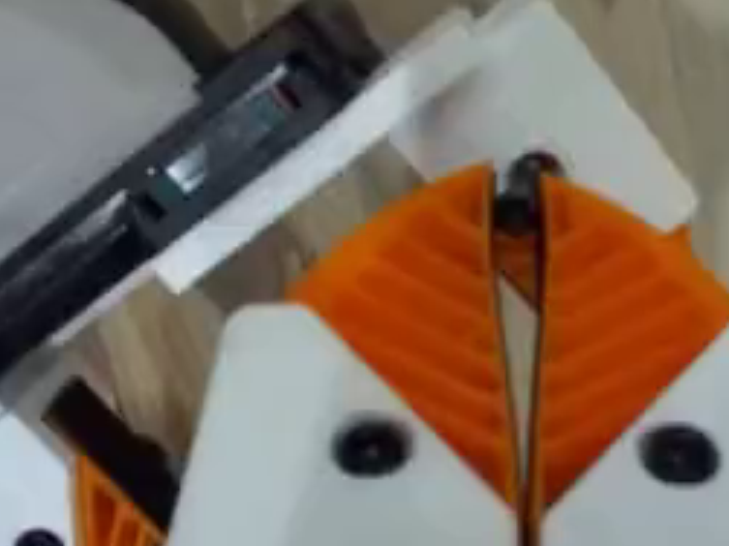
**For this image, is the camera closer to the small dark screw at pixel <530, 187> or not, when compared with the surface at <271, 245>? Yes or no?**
Yes.

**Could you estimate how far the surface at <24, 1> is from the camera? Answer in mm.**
150 mm.

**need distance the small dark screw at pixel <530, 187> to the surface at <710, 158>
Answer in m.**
0.198 m.

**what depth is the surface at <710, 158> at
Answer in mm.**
365 mm.

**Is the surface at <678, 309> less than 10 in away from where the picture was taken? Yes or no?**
Yes.

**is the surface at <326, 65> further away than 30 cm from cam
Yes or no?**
No.

